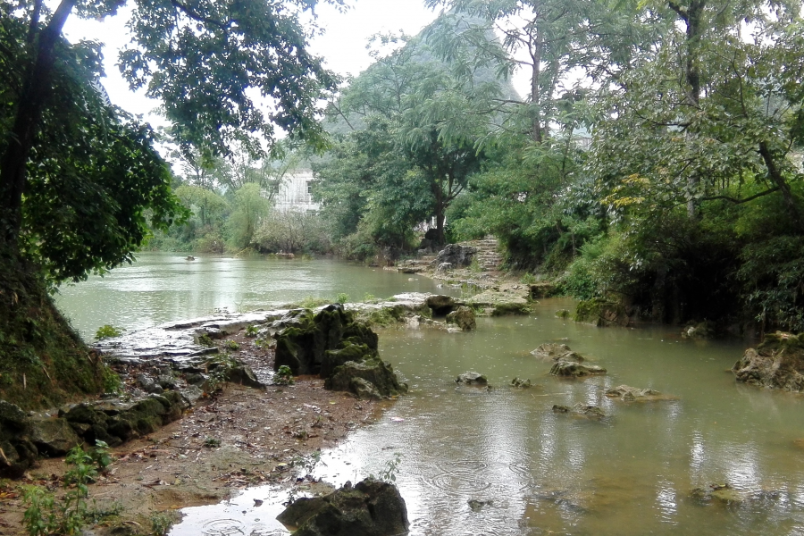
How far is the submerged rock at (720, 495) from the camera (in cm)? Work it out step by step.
Edges: (689, 492), (744, 497)
Physical size ≈ 38.6 cm
Size in the image = sqrt((744 - 689)^2 + (497 - 492)^2) = 55 px
Focal length ≈ 630 px
Distance from the camera = focal length * physical size / size in the image = 630 * 38.6 / 55 = 442.1 cm
